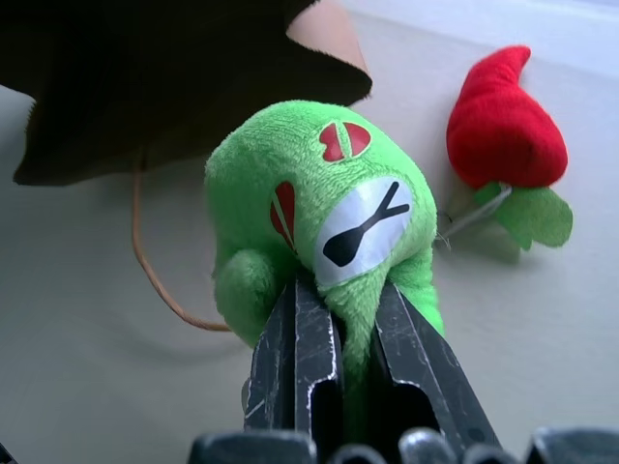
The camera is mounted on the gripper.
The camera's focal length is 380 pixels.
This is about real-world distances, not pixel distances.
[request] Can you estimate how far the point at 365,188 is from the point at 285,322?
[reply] 0.030 m
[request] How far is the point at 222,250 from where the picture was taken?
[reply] 0.109 m
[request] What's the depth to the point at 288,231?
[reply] 0.085 m
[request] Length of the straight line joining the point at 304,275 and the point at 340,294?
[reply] 0.013 m
